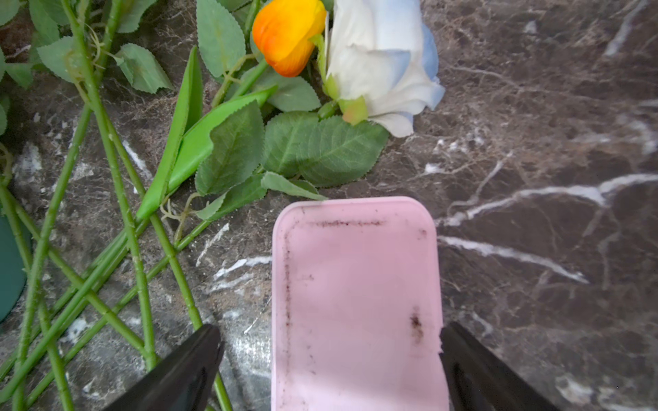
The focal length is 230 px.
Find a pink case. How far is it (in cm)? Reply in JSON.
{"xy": [357, 317], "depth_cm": 12.2}
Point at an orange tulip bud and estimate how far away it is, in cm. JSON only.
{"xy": [289, 22], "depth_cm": 12.9}
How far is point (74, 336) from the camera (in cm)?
18.1
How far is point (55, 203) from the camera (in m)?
0.174
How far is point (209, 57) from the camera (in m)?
0.157
